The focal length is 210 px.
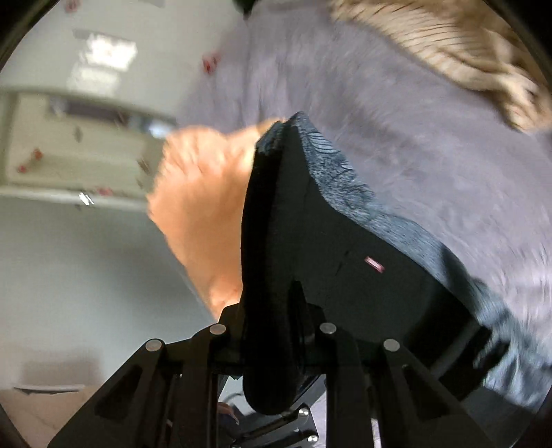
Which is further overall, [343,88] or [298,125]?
[343,88]

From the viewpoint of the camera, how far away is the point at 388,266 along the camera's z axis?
0.552 ft

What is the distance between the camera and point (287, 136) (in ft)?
0.593

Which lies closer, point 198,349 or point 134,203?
point 198,349

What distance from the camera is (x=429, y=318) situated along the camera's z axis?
0.509ft

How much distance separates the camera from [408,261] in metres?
0.162

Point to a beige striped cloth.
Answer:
[447, 44]

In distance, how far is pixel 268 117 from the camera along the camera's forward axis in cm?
35.9

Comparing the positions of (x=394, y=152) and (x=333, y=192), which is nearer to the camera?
(x=333, y=192)

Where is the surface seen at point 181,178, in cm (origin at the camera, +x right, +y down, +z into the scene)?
(-22.5, -14.3, 49.1)

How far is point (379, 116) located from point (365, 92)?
0.174ft

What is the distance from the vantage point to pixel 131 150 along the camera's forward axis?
232.3 centimetres

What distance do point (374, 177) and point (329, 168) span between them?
0.351ft

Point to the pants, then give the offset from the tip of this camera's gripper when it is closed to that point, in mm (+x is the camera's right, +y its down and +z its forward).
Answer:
(310, 223), offset (34, -47, 55)

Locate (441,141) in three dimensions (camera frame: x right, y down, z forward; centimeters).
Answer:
(20.7, -11.4, 17.7)

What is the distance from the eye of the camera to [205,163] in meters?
0.432

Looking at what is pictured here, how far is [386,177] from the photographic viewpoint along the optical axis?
23.1 centimetres

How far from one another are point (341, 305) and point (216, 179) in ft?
1.098

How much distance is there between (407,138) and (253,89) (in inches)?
13.83
